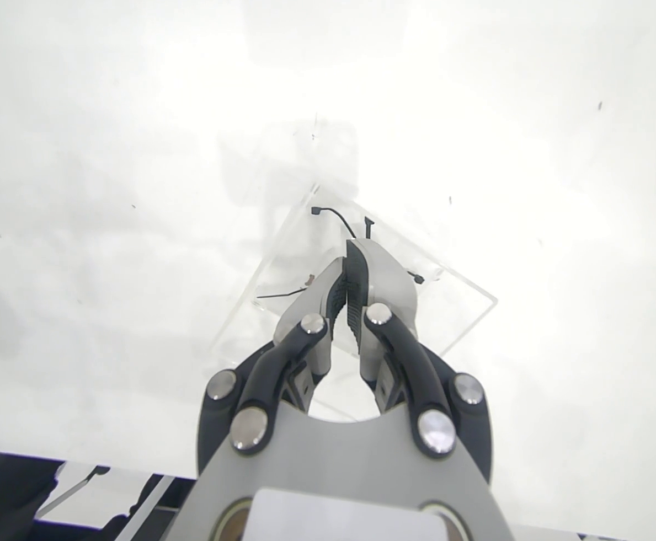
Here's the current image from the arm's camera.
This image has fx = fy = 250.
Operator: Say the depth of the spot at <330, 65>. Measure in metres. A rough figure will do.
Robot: Depth: 0.10 m.
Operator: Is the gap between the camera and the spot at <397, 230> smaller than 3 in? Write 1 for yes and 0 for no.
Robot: 0
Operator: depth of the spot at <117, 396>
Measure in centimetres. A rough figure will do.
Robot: The depth is 19 cm.
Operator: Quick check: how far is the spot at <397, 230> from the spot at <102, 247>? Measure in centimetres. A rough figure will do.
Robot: 16 cm or so.
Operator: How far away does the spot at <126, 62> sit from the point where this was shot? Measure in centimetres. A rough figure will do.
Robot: Approximately 11 cm.
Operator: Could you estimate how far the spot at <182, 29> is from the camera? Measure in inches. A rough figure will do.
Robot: About 4 in.
